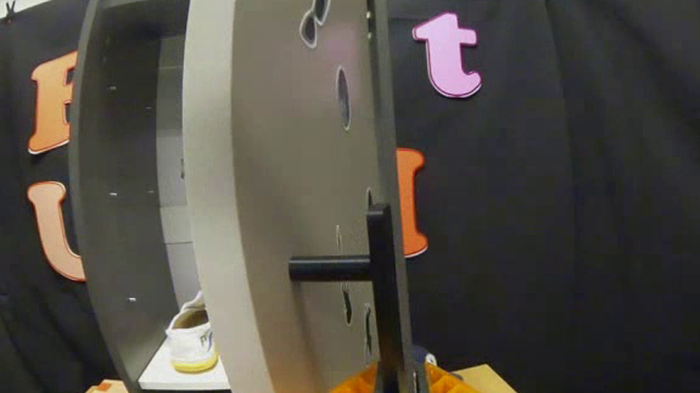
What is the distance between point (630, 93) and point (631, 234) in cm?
42.7

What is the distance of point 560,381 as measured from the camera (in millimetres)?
1016

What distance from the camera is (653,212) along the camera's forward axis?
0.774m

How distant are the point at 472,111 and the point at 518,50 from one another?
268mm

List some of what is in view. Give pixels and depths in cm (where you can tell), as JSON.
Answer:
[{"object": "cabinet", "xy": [115, 211], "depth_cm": 46.3}, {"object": "pale shoe", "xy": [192, 340], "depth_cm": 46.1}, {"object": "door", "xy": [256, 162]}]

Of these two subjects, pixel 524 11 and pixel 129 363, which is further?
pixel 524 11

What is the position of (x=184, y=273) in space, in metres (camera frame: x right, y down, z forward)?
(-0.316, 0.162, 0.696)

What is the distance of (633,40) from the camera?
29.98 inches

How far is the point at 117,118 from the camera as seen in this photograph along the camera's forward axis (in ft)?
1.572

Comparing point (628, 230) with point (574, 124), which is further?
point (574, 124)

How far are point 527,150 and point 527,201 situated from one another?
0.524 ft

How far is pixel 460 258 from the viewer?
3.215 feet

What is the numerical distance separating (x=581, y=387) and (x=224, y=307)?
132.1 centimetres

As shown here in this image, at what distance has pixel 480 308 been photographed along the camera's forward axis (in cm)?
98.4

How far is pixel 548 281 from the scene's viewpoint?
3.276ft

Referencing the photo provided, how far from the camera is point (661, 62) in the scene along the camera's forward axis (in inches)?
27.42

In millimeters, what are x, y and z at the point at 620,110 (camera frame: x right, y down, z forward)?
(696, -267, 847)

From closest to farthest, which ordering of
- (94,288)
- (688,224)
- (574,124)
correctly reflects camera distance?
(94,288) → (688,224) → (574,124)
